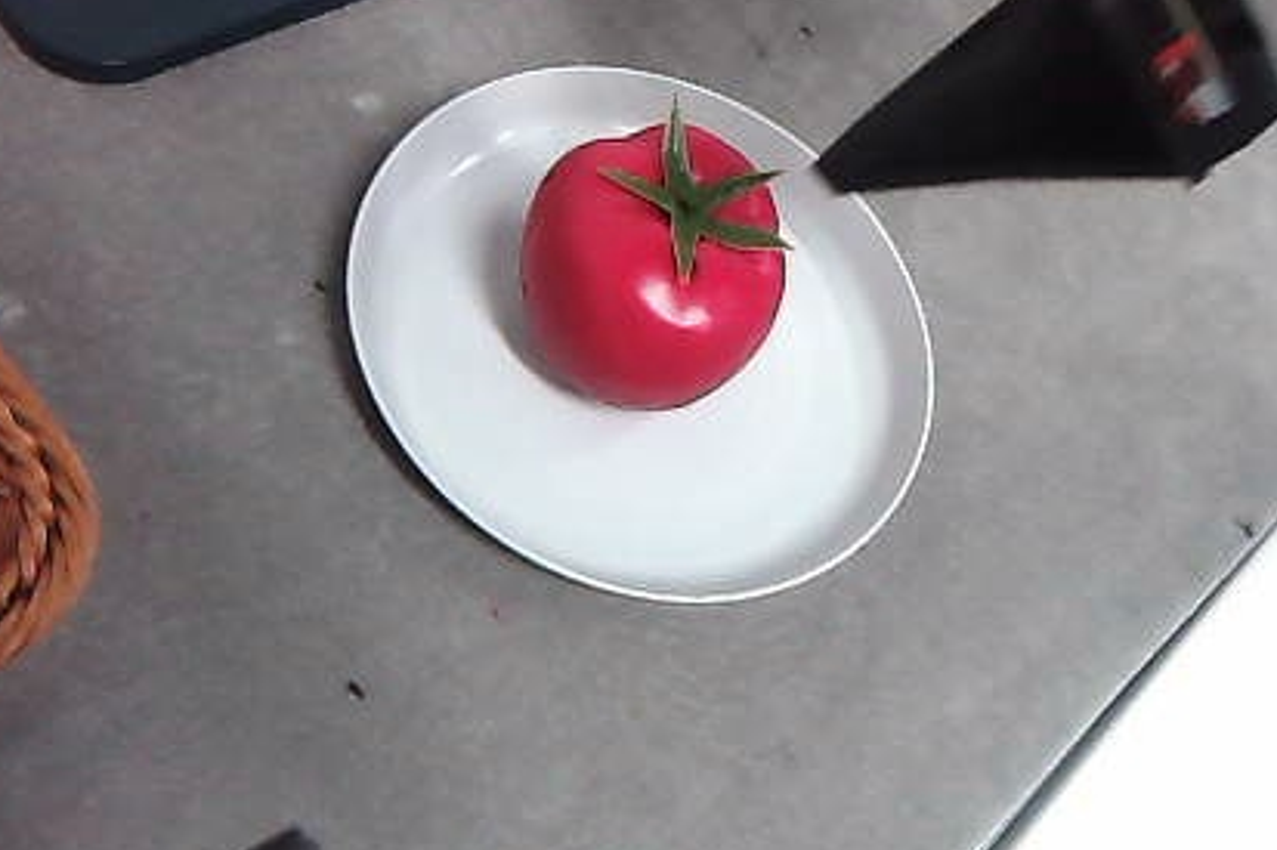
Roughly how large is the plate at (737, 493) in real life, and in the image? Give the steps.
True size: about 18.8 cm
Opposite edges: (423, 120), (854, 551)
Apparent size = sqrt((854 - 423)^2 + (551 - 120)^2) = 610 px
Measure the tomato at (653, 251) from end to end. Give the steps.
True size: about 8.1 cm
Opposite edges: (653, 128), (653, 406)
Apparent size = 406 - 128 = 278 px
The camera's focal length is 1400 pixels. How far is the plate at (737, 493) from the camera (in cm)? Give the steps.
Distance from the camera = focal length * true size / apparent size = 1400 * 18.8 / 610 = 43.1 cm
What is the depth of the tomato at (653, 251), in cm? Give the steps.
Distance from the camera = focal length * true size / apparent size = 1400 * 8.1 / 278 = 40.8 cm
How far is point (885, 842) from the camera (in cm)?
41.8
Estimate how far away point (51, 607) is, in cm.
29.6
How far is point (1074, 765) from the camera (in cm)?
45.7
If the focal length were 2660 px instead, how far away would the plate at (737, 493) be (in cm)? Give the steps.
Distance from the camera = focal length * true size / apparent size = 2660 * 18.8 / 610 = 82.0 cm
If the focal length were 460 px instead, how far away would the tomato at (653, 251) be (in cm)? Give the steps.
Distance from the camera = focal length * true size / apparent size = 460 * 8.1 / 278 = 13.4 cm
